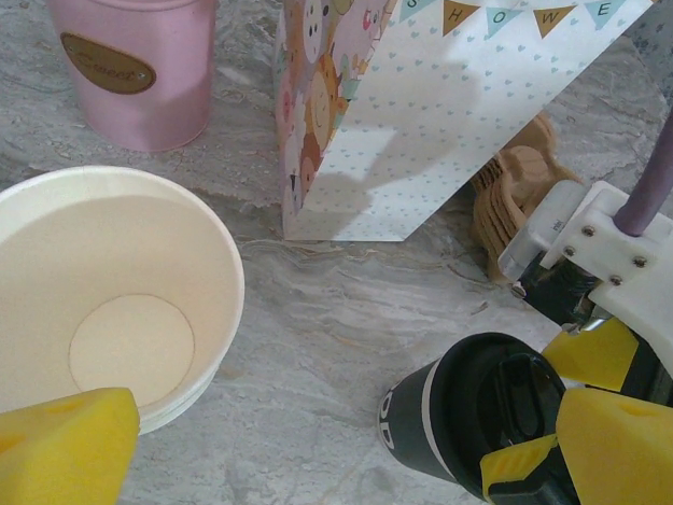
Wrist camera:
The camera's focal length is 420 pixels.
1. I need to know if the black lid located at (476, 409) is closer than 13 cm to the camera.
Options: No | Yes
No
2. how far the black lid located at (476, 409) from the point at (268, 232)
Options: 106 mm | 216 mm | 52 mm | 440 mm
216 mm
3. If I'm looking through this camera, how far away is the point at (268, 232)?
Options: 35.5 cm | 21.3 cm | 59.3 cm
35.5 cm
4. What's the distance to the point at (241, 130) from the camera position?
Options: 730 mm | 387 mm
387 mm
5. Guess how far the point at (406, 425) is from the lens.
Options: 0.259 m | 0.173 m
0.259 m
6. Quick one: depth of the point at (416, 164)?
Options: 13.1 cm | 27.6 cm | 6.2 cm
27.6 cm
